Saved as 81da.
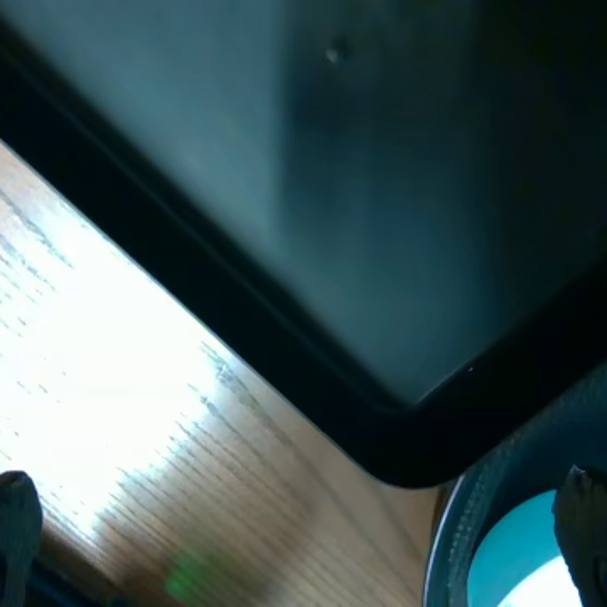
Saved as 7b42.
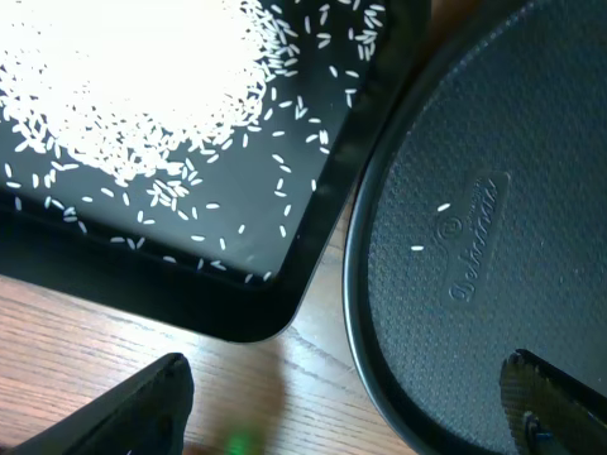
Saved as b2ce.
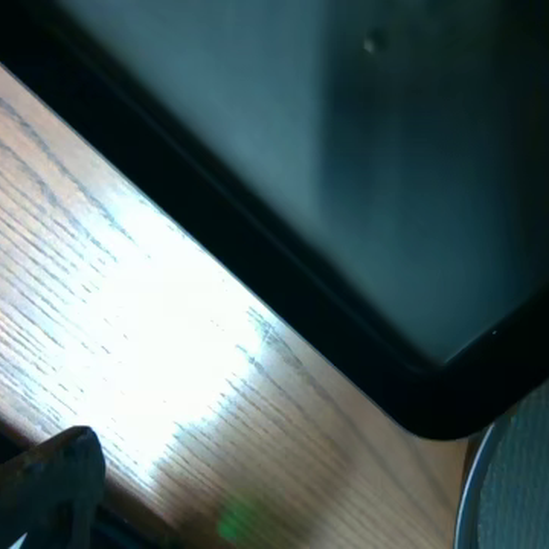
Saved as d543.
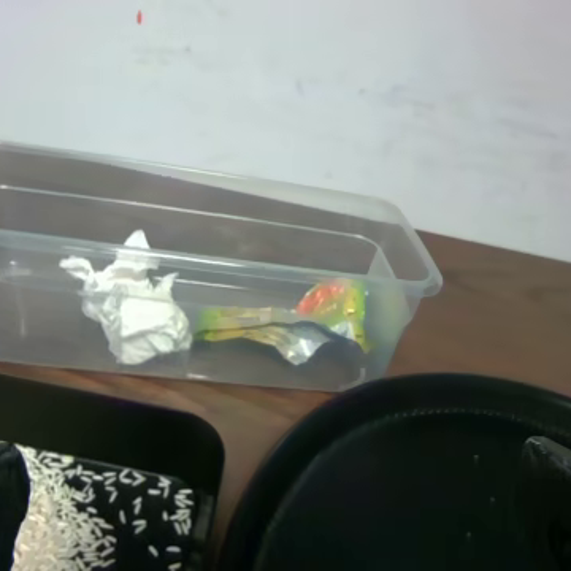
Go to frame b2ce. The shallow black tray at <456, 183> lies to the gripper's right.
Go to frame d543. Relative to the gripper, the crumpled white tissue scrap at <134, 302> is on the left.
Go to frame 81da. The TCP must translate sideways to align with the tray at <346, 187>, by 2cm right.
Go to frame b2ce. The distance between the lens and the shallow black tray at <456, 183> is 20cm.
